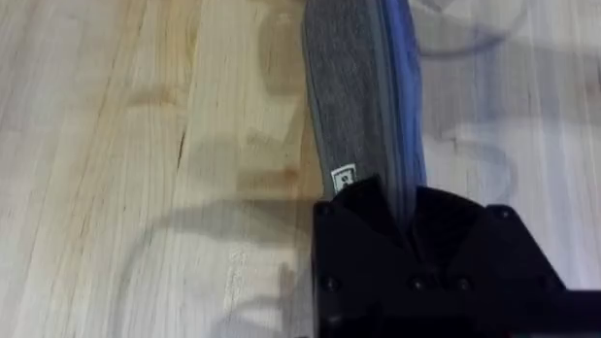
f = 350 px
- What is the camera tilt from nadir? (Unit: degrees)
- 14 degrees
